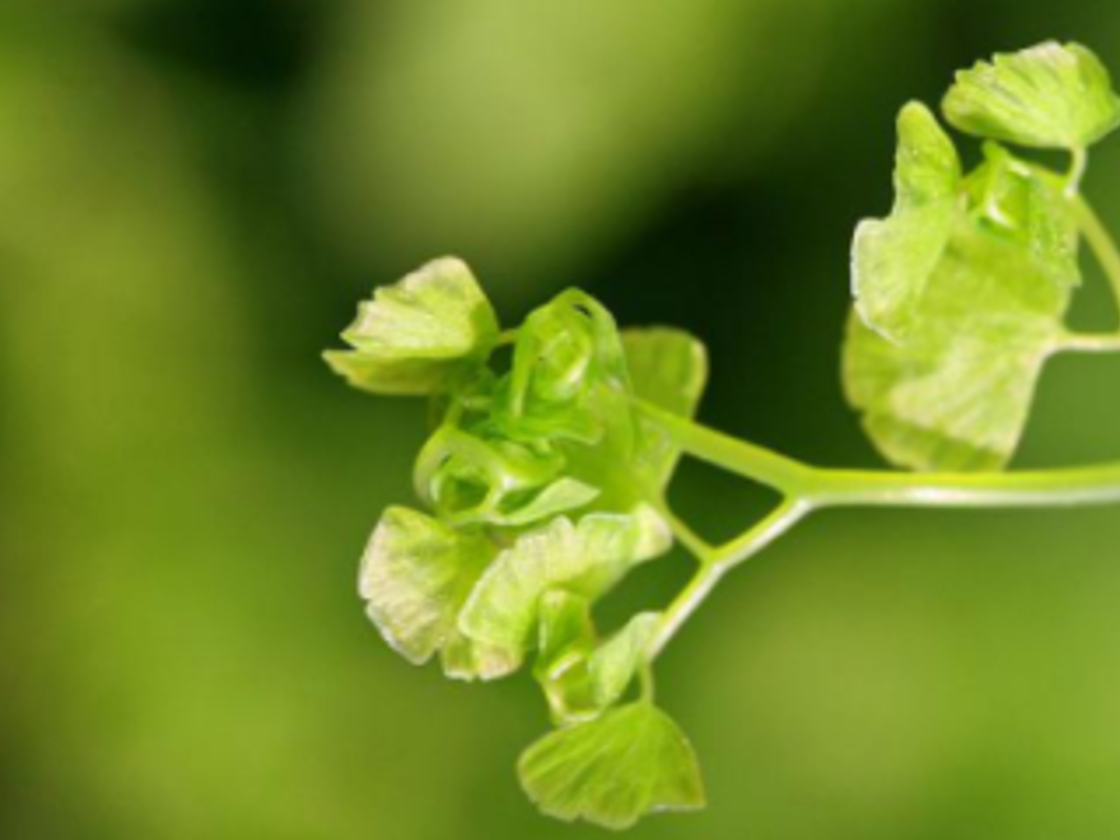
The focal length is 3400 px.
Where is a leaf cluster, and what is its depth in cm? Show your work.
Location: (533, 519)
Endpoints: (456, 260), (610, 820)
Apparent size = sqrt((610 - 456)^2 + (820 - 260)^2) = 581 px
Actual size: about 2.1 cm
Distance from the camera = focal length * actual size / apparent size = 3400 * 2.1 / 581 = 12.3 cm
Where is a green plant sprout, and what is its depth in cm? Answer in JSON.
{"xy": [929, 411], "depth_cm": 13.5}
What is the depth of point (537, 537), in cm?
12.3
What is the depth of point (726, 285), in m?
0.245
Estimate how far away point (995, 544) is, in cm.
24.2
